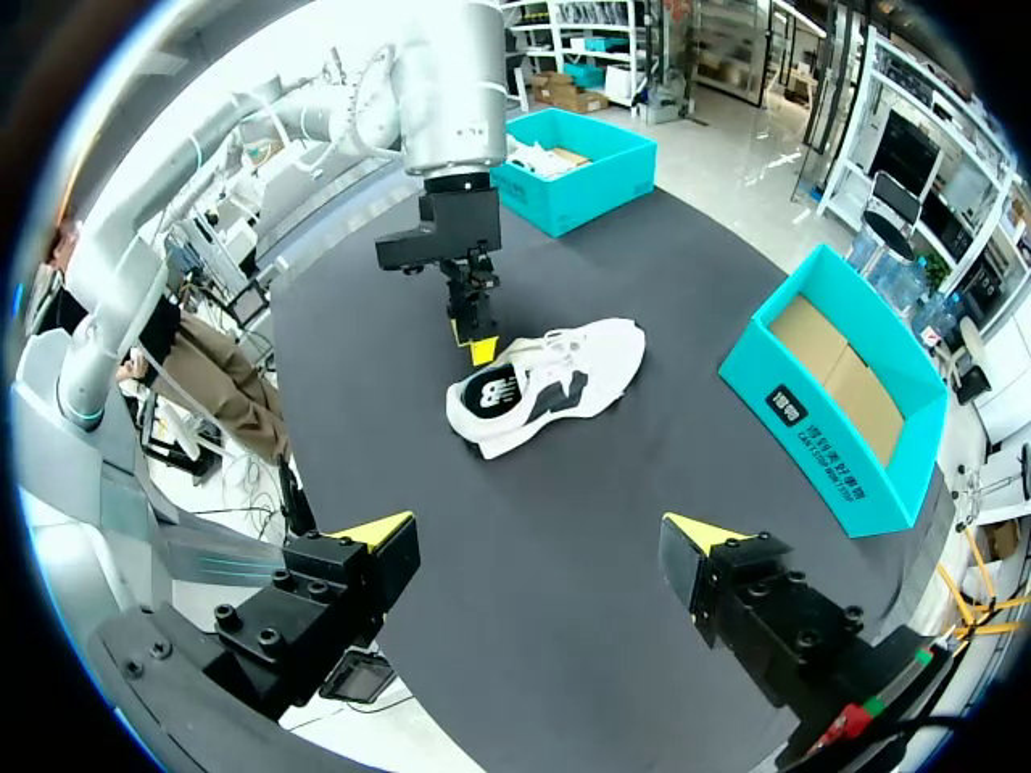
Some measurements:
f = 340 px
width across the shoe at pixel (546, 379)	0.112m
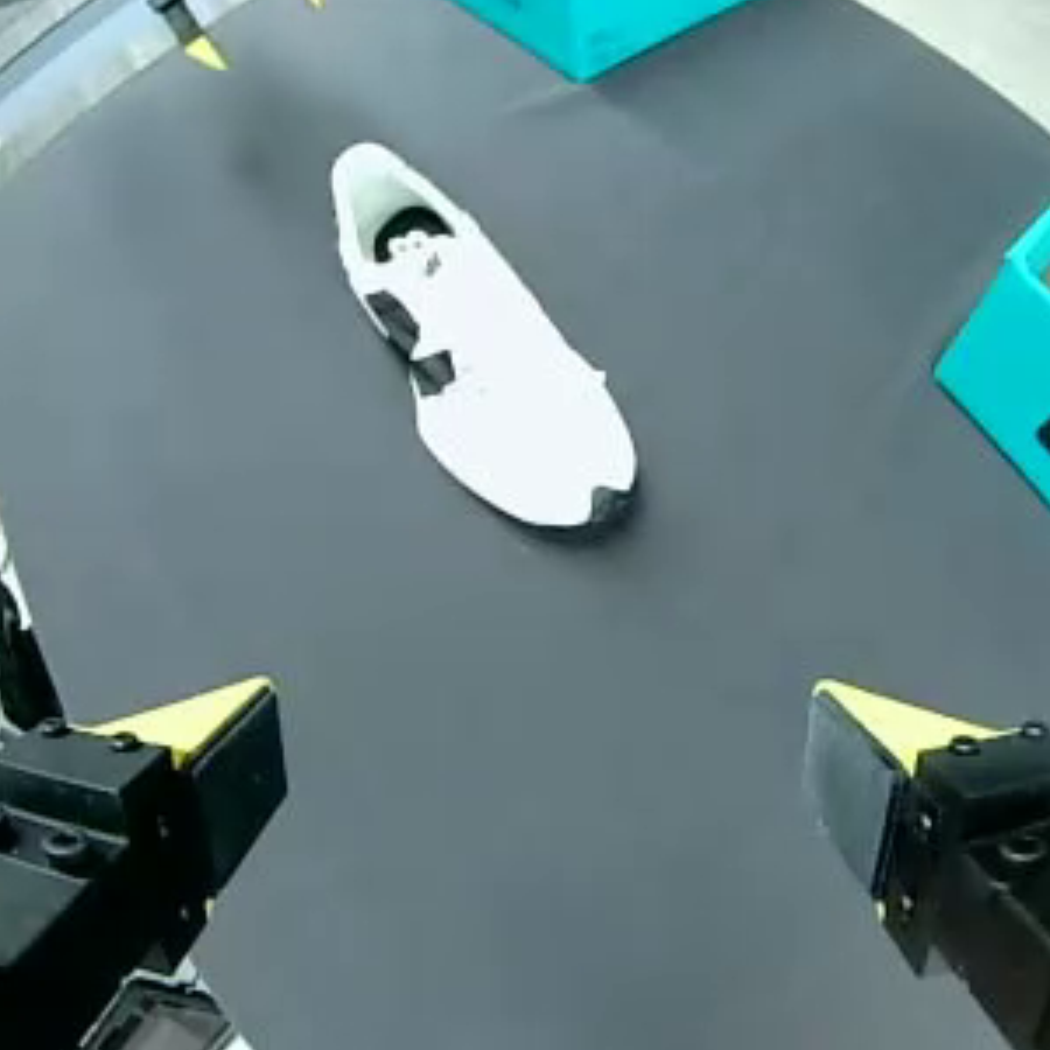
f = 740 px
width across the sneaker at pixel (477, 355)	0.096m
